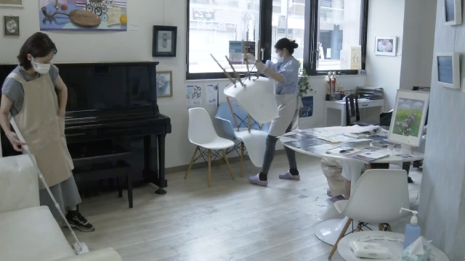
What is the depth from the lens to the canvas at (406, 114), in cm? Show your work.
Edges: (414, 90), (403, 144)
Real size parallel to the image plane ≈ 36.2 cm
Size in pixels = √((414 − 403)² + (144 − 90)²) = 55 px
Focal length ≈ 450 px
Distance = focal length × real size / size in pixels = 450 × 36.2 / 55 = 296.2 cm
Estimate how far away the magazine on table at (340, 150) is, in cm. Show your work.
Edges: (326, 150), (360, 150)
Real size parallel to the image plane ≈ 22.5 cm
Size in pixels = 360 − 326 = 34 px
Distance = focal length × real size / size in pixels = 450 × 22.5 / 34 = 297.8 cm
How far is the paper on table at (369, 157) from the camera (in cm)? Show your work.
Edges: (350, 156), (389, 155)
Real size parallel to the image plane ≈ 24.9 cm
Size in pixels = √((389 − 350)² + (156 − 155)²) = 39 px
Distance = focal length × real size / size in pixels = 450 × 24.9 / 39 = 287.3 cm
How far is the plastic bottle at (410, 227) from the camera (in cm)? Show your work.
Edges: (402, 207), (406, 247)
Real size parallel to the image plane ≈ 18.5 cm
Size in pixels = √((406 − 402)² + (247 − 207)²) = 40 px
Distance = focal length × real size / size in pixels = 450 × 18.5 / 40 = 208.1 cm
